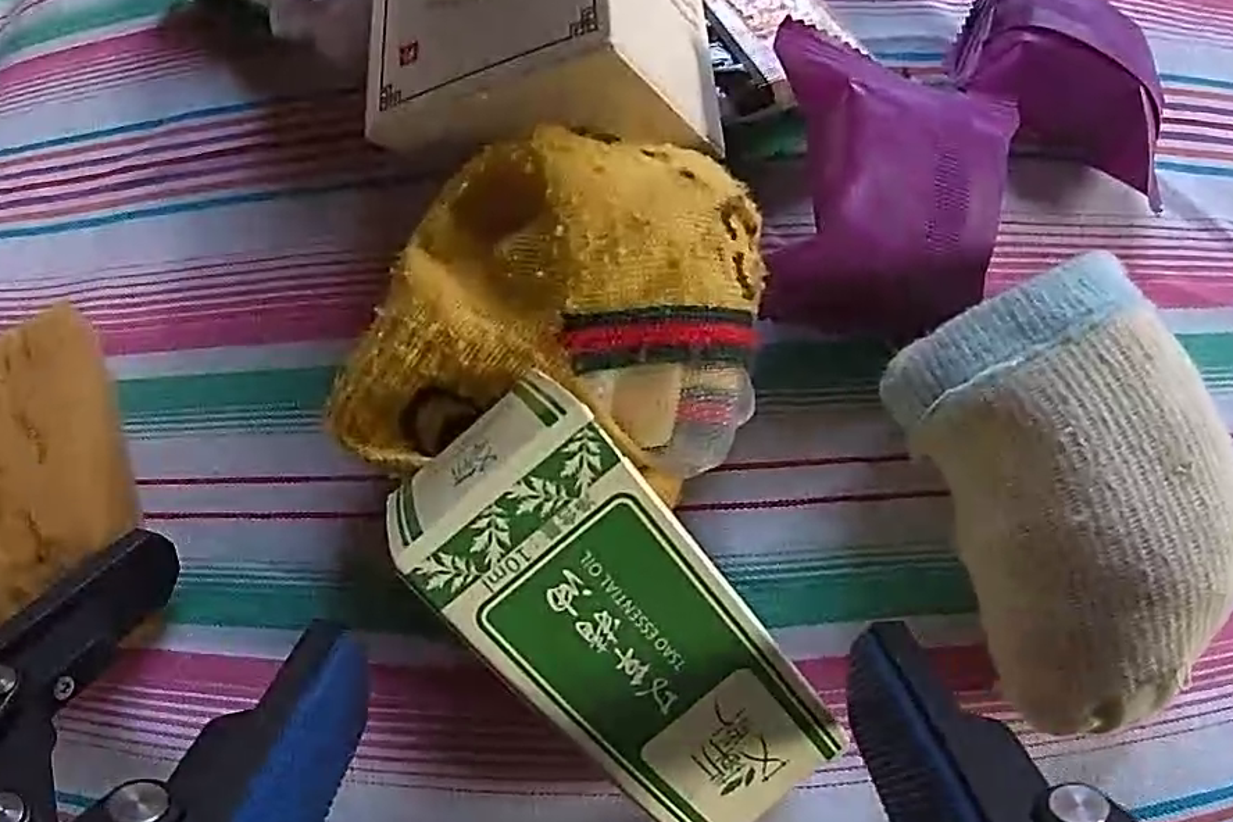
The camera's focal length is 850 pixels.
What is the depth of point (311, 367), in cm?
18.1
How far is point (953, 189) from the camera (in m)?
0.145
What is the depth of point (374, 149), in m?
0.198
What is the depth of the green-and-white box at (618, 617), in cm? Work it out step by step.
Real span: about 3.1 cm
Endpoints: (523, 699), (700, 548)
Span in the image = sqrt((700 - 523)^2 + (699 - 548)^2) = 233 px
Distance from the camera = focal length * real span / span in the image = 850 * 3.1 / 233 = 11.3 cm
